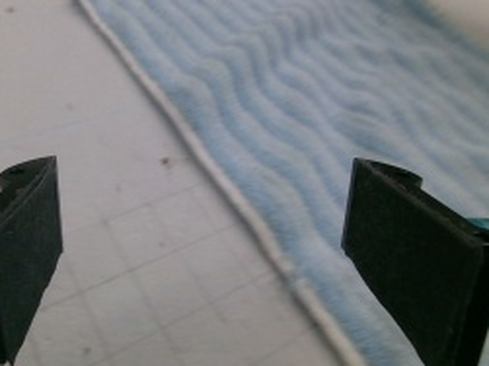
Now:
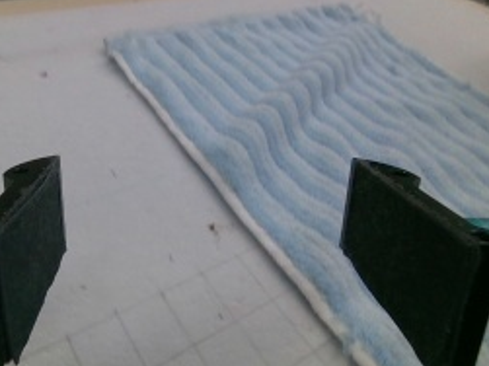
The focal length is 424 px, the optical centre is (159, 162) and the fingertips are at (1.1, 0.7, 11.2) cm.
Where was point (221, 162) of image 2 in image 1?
[183, 101]
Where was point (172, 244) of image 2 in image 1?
[122, 175]
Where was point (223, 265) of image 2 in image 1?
[171, 197]
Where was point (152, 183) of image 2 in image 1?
[108, 119]
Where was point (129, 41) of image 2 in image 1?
out of view
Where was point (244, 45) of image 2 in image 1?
out of view
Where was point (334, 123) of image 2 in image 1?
[307, 67]
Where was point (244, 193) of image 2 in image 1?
[204, 133]
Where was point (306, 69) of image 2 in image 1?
[283, 13]
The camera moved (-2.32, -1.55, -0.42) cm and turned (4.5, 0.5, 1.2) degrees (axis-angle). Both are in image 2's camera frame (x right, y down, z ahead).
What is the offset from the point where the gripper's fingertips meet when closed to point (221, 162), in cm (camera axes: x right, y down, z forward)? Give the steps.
Match in image 1: (183, 101)
Lens distortion: small
Without the rotation = (183, 101) rotated by (-4.5, -0.5, -1.2) degrees = (178, 134)
Shift in x = 178 − 221 = -43 px
Pixels from centre = 178 − 159 = 19 px
Depth = (focal length × move right − pixels from centre × move ahead) ÷ shift = (424 × (-2.32) − 19 × (-0.42)) ÷ (-43) = (-983.68 − (-7.98)) ÷ (-43) = -975.7 ÷ (-43) = 22.7 cm
Right of the camera = (x − centre x) × depth ÷ focal length = (221 − 159) × 22.7 ÷ 424 = 3.3 cm
Down from the camera = (y − centre y) × depth ÷ focal length = (162 − 162) × 22.7 ÷ 424 = 0.0 cm
From the fingertips = (right, down, depth) − fingertips = (3.3, 0.0, 22.7) − (1.1, 0.7, 11.2) = (2.2, -0.7, 11.5) cm
Between the fingers? no
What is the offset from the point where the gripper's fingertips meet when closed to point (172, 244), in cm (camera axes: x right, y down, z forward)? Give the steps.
Match in image 1: (122, 175)
Lens distortion: small
Without the rotation = (122, 175) rotated by (-4.5, -0.5, -1.2) degrees = (119, 209)
Shift in x = 119 − 172 = -53 px
Pixels from centre = 119 − 159 = -40 px
Depth = (focal length × move right − pixels from centre × move ahead) ÷ shift = (424 × (-2.32) − (-40) × (-0.42)) ÷ (-53) = (-983.68 − 16.8) ÷ (-53) = -1000.48 ÷ (-53) = 18.9 cm
Right of the camera = (x − centre x) × depth ÷ focal length = (172 − 159) × 18.9 ÷ 424 = 0.6 cm
Down from the camera = (y − centre y) × depth ÷ focal length = (244 − 162) × 18.9 ÷ 424 = 3.7 cm
From the fingertips = (right, down, depth) − fingertips = (0.6, 3.7, 18.9) − (1.1, 0.7, 11.2) = (-0.5, 3.0, 7.7) cm
Between the fingers? no
